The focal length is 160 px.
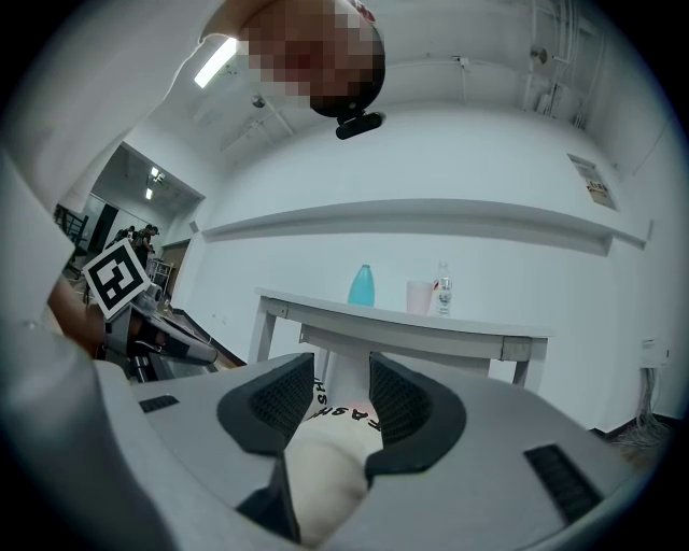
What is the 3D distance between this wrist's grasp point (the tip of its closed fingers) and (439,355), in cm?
34.0

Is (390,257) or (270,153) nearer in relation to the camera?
(390,257)

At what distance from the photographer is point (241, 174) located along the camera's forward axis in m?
2.254

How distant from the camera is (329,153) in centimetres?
141.4

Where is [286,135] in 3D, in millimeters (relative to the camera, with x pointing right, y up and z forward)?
(-924, 2283, 2106)

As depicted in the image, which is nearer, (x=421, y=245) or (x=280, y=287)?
(x=421, y=245)

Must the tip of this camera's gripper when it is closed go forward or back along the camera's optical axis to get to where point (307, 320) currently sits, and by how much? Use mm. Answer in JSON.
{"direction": "forward", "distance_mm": 322}

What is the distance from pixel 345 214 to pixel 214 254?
204.1 cm

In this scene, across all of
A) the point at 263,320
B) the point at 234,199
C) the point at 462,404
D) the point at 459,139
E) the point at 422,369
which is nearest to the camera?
the point at 462,404

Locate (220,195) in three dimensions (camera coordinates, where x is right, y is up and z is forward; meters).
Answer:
(-2.272, 1.461, 2.410)

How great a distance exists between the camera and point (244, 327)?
133.1 centimetres

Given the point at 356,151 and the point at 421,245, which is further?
the point at 356,151

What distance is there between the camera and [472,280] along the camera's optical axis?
788 mm

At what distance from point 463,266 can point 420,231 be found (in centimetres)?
34.7

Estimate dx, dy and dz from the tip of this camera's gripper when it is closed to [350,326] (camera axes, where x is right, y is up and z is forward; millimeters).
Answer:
(24, -71, 268)

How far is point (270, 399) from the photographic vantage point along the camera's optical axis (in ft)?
0.217

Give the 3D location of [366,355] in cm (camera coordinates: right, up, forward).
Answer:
(5.9, -20.6, 38.6)

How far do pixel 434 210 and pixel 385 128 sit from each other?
3.451 ft

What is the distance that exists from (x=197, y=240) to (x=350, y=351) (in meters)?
3.241

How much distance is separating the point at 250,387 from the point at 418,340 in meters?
0.334

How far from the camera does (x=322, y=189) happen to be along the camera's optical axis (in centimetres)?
126.0

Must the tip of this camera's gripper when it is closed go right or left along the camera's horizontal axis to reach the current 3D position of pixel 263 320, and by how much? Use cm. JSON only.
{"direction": "left", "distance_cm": 25.0}

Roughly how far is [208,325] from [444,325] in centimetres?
230.2

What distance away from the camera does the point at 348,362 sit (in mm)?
925

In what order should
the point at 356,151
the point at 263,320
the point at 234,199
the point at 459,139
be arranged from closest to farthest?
the point at 263,320
the point at 459,139
the point at 356,151
the point at 234,199

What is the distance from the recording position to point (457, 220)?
0.916m

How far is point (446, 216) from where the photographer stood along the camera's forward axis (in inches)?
37.14
